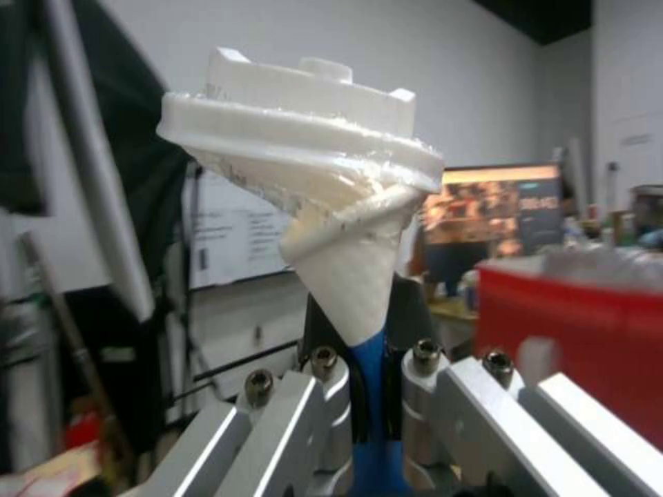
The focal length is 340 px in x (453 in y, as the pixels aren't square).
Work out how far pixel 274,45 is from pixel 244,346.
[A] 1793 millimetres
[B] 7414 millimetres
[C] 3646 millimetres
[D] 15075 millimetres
[A]
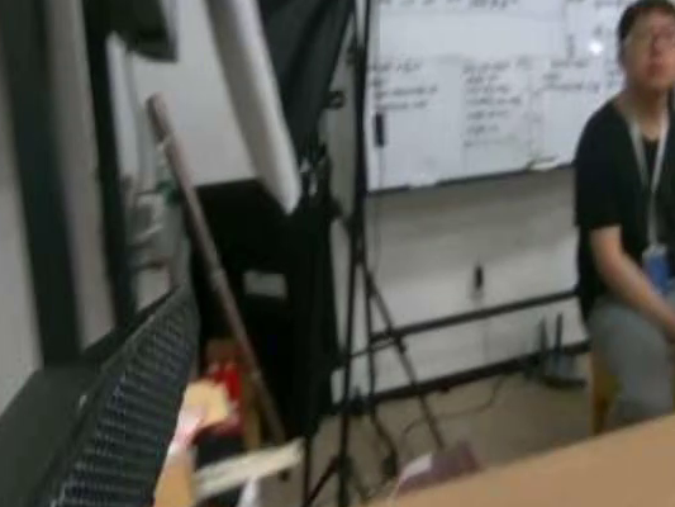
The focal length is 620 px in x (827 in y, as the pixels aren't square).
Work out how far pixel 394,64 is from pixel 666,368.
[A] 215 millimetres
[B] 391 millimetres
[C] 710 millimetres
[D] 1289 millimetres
[D]
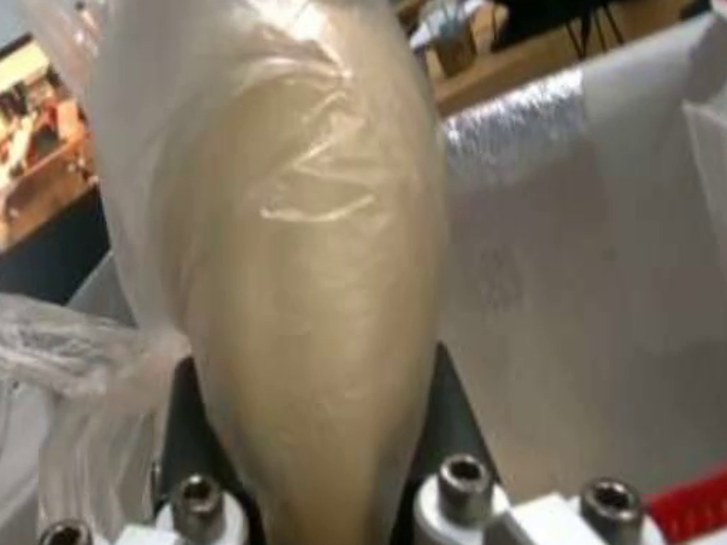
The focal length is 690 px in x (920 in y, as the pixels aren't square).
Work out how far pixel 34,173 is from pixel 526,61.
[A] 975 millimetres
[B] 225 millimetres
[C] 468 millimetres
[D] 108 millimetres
[A]
